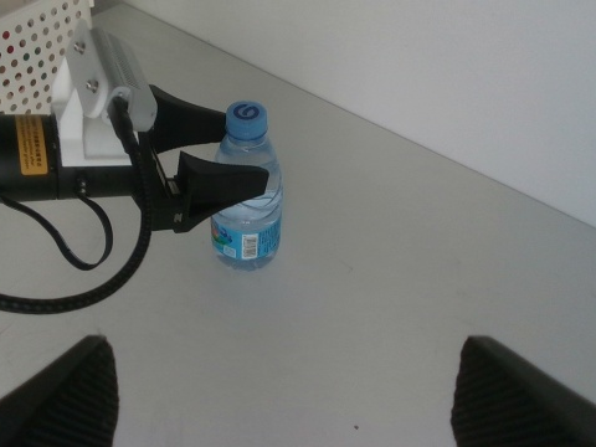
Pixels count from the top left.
Estimate the distance between the camera and the bottle seen at (250, 220). Give it in millimeters. Leave out the unit.
466
Side of the bottle seen at (250, 220) with respect to the end effector: left or right?
left
